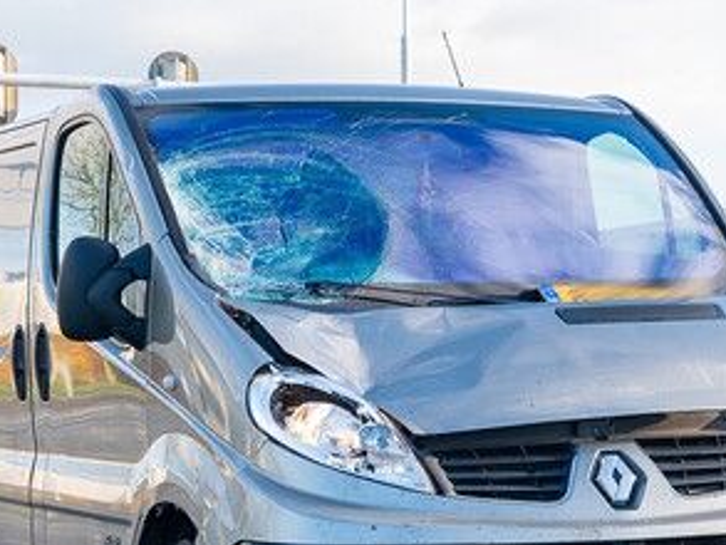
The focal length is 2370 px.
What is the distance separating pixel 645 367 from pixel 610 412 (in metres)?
0.20

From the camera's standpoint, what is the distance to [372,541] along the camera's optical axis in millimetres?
5706

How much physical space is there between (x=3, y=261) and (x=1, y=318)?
7.7 inches

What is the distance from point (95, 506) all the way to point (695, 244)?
194 cm

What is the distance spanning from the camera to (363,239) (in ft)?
21.9

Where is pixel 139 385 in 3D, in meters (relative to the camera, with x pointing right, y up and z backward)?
(-0.62, -0.32, -6.70)

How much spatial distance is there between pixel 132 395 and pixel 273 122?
956mm

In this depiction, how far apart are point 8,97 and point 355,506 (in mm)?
28552

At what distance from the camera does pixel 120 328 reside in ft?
22.0

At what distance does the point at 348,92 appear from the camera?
7.34 metres

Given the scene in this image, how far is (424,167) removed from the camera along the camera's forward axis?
698cm

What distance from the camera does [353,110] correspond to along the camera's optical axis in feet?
23.7

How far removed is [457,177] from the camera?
6.97m

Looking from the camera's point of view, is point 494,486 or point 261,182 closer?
point 494,486

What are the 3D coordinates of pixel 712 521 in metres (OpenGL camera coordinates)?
(0.88, -0.63, -5.90)

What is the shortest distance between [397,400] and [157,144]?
1.54m

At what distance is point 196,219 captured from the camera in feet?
22.2

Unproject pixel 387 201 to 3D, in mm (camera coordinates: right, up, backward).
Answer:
(72, 202, -6812)

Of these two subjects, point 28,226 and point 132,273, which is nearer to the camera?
point 132,273

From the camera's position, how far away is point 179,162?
275 inches

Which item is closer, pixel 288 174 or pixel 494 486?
pixel 494 486
